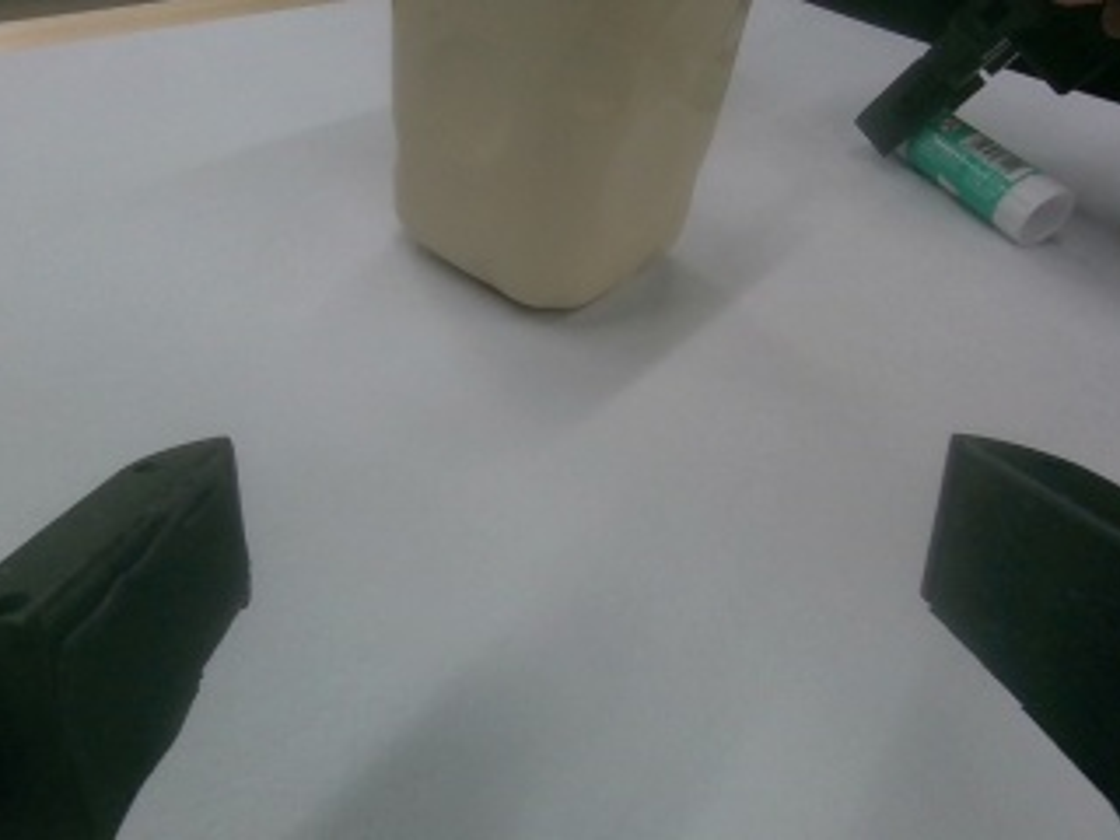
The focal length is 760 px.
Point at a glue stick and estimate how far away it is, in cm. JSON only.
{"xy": [999, 183], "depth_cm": 30.9}
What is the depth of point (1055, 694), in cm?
7.5
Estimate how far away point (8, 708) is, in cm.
5.9
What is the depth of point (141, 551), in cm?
7.0
